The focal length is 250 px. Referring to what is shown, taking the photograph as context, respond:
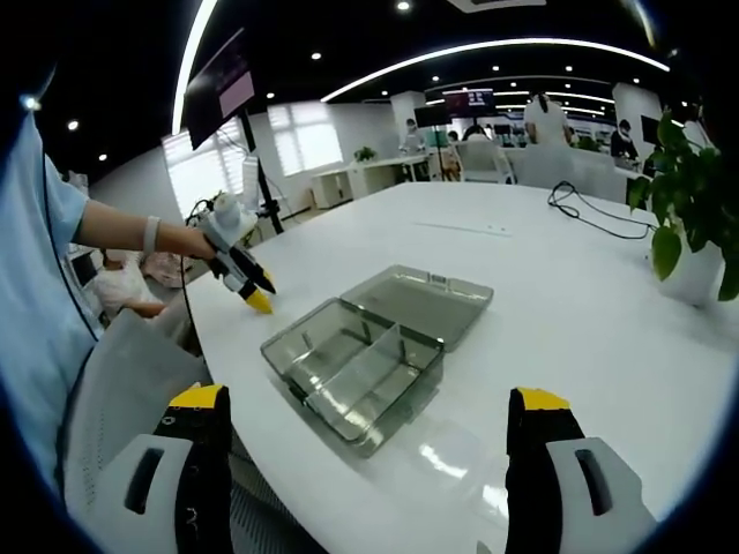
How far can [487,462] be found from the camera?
135 mm

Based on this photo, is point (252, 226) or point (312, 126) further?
point (312, 126)

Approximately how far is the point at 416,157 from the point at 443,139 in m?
0.557

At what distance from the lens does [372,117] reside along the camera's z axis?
525.9cm

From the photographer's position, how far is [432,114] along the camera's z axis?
9.595 ft

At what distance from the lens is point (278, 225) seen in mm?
1067

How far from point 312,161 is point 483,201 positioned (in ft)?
16.308

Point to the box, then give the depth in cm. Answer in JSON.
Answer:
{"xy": [334, 345], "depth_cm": 29.5}

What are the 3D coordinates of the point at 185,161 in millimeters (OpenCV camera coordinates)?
(-3482, -2280, 3180)

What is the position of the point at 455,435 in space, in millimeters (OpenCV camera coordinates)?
(70, 127, 165)

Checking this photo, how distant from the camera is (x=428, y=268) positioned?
412mm

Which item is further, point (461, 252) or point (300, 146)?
point (300, 146)

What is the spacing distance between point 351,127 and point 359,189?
96.63 inches

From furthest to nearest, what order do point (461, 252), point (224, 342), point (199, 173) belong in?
point (199, 173) → point (461, 252) → point (224, 342)

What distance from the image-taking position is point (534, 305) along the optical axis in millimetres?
271

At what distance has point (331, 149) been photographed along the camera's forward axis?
4.942 metres

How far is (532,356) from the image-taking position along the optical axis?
208 mm

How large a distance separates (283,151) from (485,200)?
191.71 inches
